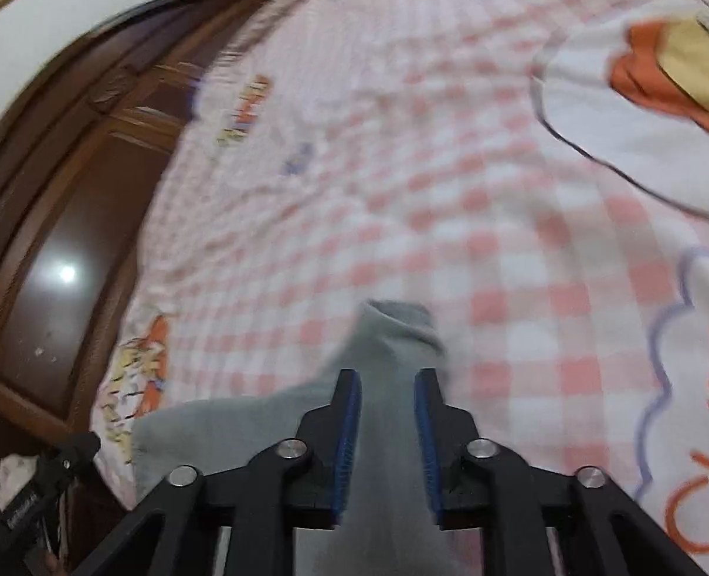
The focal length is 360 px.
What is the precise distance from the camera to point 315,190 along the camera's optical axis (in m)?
0.34

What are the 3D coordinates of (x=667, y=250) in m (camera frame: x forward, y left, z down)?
(0.103, -0.125, -0.015)

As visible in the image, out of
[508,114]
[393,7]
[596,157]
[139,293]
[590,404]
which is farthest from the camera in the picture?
[139,293]

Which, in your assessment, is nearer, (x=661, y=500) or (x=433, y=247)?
(x=661, y=500)

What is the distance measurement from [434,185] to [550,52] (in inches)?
6.18

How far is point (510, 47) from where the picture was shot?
24.4 cm

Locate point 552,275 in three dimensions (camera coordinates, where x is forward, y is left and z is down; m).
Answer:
(0.141, -0.086, -0.005)

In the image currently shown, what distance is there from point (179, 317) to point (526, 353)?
40.0 centimetres

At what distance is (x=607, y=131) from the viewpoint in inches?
5.93

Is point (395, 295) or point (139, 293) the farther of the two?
point (139, 293)

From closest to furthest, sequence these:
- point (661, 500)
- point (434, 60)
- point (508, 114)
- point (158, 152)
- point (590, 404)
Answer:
1. point (661, 500)
2. point (590, 404)
3. point (508, 114)
4. point (434, 60)
5. point (158, 152)

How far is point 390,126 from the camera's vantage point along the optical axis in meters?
0.30

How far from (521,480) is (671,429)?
0.251 ft

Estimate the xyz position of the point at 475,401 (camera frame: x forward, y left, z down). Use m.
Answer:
(0.139, -0.049, 0.047)

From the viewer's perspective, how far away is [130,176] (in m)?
0.72

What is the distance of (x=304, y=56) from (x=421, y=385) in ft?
2.38

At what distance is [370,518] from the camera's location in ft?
0.43

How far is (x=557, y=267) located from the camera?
5.56 inches

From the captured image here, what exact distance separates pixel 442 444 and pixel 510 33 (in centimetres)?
34.8

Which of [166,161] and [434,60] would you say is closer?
[434,60]

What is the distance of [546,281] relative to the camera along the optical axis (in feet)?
0.47

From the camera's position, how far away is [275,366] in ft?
0.78

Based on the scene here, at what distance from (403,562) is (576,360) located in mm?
108
